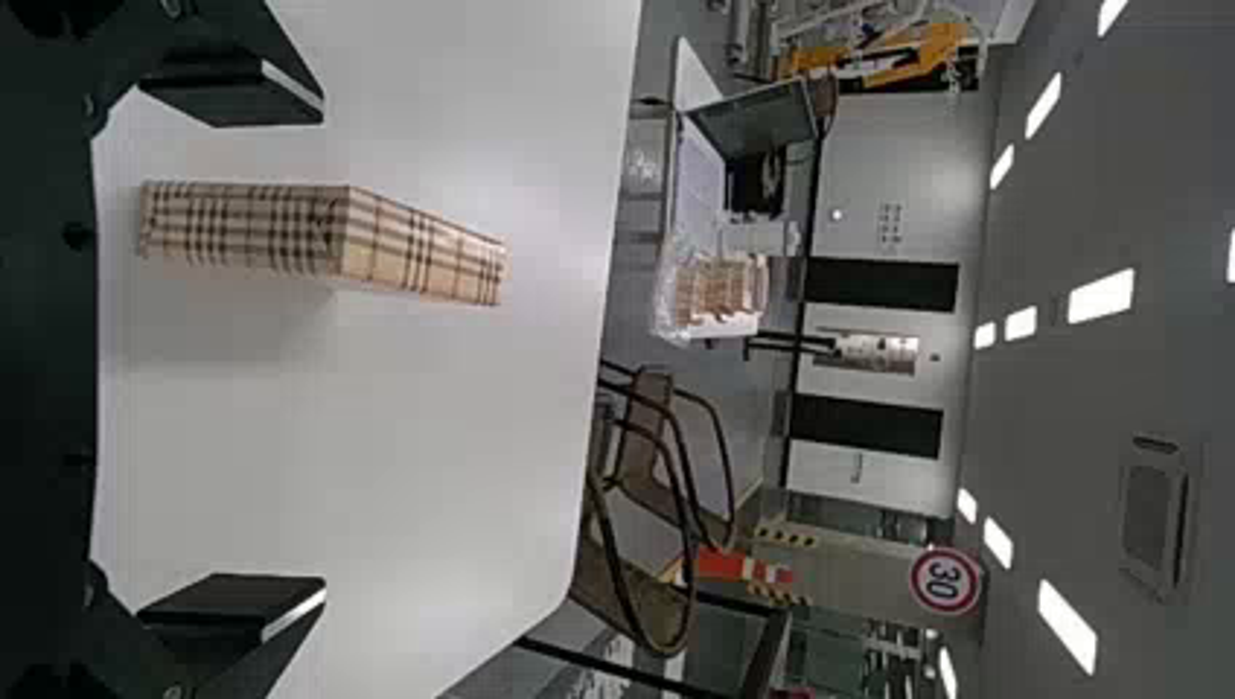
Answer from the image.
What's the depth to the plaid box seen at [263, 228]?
Close to 22.1 centimetres.
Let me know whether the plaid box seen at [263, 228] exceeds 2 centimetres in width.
yes
